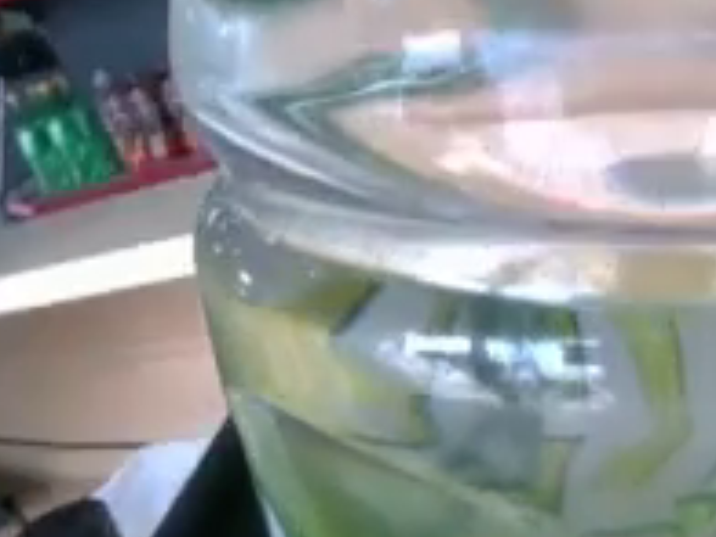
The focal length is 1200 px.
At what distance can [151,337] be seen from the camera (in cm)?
72.3

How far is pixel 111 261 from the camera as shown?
0.595 meters

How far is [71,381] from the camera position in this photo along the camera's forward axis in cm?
77.1

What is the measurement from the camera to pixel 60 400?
2.562 feet

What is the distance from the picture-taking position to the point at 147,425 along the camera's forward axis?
0.753 metres

